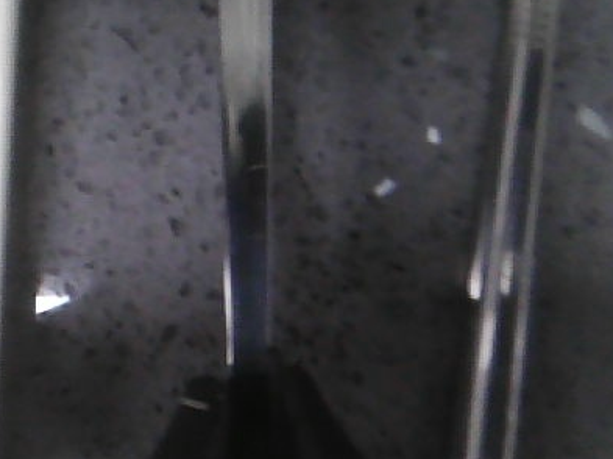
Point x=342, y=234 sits 135 millimeters from the camera.
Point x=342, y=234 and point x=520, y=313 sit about 35 millimeters from each other.
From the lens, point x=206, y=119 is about 129 millimeters away.
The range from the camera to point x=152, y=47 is 126 millimeters.
